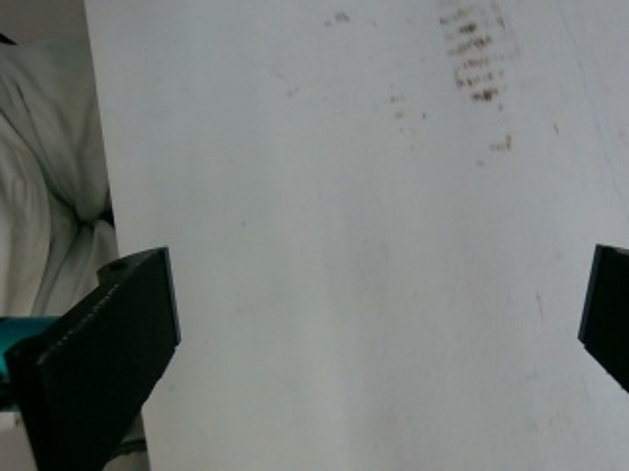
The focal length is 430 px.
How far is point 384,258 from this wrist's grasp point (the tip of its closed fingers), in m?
0.14

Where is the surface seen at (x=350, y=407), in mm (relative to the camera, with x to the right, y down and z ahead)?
(21, 98, 242)

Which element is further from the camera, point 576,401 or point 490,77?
point 490,77

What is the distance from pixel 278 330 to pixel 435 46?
0.662 ft

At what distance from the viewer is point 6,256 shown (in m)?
0.36

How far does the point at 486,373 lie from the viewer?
0.784 feet

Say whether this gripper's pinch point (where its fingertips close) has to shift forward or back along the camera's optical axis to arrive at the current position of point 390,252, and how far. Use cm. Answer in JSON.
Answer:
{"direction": "forward", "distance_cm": 14.0}

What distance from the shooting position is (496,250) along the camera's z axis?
0.25m

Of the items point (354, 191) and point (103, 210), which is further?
point (103, 210)

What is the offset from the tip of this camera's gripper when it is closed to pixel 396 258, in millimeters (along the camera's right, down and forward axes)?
(35, 7, 140)

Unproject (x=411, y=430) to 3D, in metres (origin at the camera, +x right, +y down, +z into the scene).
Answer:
(0.055, 0.110, 0.238)

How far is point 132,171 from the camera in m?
0.27

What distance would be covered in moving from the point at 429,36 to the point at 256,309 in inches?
7.94

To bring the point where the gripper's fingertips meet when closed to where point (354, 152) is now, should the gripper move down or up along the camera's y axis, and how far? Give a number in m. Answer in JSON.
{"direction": "up", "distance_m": 0.058}

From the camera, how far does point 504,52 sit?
26.3cm

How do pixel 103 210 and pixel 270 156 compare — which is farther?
pixel 103 210

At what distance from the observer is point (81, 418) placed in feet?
0.22

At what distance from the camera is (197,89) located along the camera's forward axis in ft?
0.90

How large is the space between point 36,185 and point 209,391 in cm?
27.3

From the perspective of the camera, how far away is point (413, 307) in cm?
24.7

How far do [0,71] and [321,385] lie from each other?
403 mm

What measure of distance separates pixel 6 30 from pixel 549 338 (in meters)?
1.24

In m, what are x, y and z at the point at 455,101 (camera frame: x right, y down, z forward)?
(0.087, -0.084, 0.261)

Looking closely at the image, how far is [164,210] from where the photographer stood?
0.27 m

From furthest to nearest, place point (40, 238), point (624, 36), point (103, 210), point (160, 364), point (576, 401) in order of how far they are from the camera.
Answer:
point (103, 210), point (40, 238), point (624, 36), point (576, 401), point (160, 364)

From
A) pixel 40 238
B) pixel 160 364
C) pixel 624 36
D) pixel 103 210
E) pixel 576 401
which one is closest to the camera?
pixel 160 364

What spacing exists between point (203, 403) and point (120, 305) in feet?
0.64
